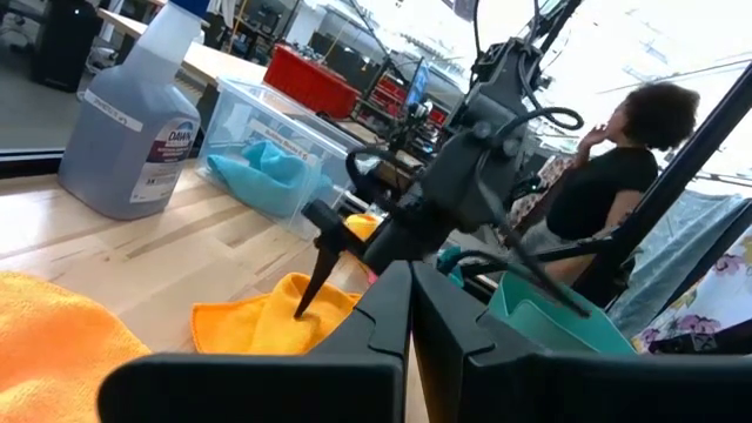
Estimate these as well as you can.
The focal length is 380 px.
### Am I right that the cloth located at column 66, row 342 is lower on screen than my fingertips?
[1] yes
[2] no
[1]

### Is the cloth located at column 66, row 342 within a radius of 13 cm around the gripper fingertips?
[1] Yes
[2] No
[2]

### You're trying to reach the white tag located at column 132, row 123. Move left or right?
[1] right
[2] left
[2]

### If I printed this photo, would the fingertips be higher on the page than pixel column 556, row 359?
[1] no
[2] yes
[2]

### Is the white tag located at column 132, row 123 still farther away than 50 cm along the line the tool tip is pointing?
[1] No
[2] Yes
[1]

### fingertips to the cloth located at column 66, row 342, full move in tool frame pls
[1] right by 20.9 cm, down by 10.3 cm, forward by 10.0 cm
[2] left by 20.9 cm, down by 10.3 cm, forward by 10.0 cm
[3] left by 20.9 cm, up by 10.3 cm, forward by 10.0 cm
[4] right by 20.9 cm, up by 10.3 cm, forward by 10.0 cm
[2]

